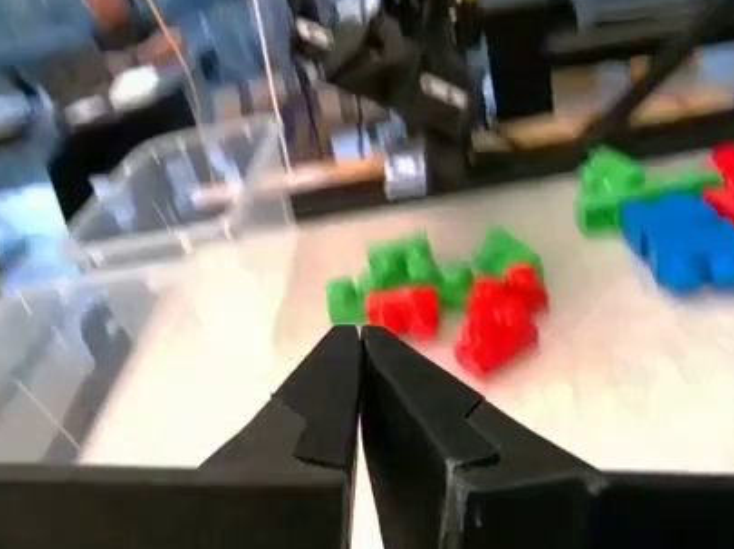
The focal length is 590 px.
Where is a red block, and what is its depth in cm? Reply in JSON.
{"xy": [401, 308], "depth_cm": 51.3}
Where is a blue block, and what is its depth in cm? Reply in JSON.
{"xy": [691, 245], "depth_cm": 46.6}
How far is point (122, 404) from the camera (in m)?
0.555
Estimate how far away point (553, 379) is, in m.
0.436
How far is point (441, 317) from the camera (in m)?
0.529
